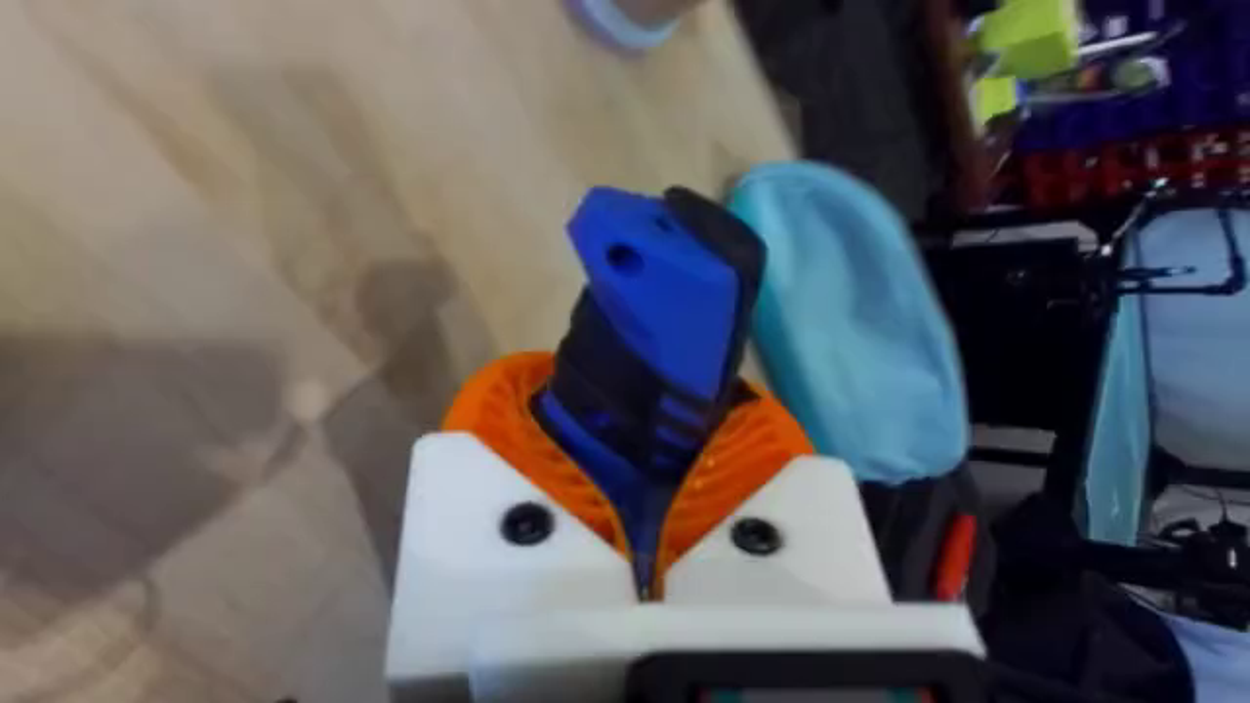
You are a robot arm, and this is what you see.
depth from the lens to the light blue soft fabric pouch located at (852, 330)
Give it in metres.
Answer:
0.400
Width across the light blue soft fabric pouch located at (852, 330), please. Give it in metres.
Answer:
0.098
